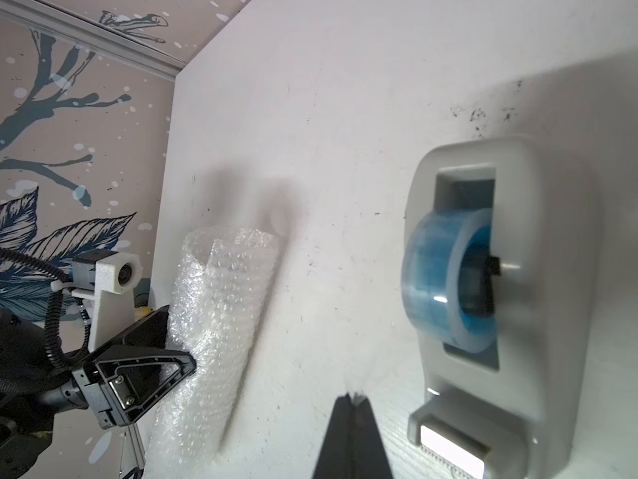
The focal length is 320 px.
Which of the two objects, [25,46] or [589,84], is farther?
[25,46]

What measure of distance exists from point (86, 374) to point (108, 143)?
0.57 meters

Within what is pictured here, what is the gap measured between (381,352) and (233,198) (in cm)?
27.4

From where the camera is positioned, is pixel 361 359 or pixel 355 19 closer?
pixel 361 359

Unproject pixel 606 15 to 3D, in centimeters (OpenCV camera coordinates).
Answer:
(11.4, -8.3, 11.2)

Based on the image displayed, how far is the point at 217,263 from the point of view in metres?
0.26

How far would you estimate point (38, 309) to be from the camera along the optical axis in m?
0.70

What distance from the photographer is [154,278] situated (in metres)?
0.72

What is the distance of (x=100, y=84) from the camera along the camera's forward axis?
70.6 cm

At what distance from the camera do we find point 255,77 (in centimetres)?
38.1

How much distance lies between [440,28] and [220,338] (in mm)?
272

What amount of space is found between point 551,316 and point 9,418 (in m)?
0.46

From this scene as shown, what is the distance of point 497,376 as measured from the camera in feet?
0.35

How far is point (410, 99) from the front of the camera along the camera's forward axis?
0.19 meters

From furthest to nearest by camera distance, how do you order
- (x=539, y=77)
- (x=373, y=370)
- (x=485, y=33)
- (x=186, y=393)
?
(x=186, y=393) > (x=373, y=370) > (x=485, y=33) > (x=539, y=77)

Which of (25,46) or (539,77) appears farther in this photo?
(25,46)

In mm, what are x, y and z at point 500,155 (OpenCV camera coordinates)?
(58, -25, 96)

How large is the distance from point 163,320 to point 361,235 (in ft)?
0.86

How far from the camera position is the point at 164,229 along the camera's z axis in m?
0.69

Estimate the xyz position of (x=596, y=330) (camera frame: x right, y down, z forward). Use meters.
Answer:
(0.104, 0.032, 0.109)

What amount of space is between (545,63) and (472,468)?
154 mm

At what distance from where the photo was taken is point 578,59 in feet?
0.39

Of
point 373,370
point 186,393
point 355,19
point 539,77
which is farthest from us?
point 186,393
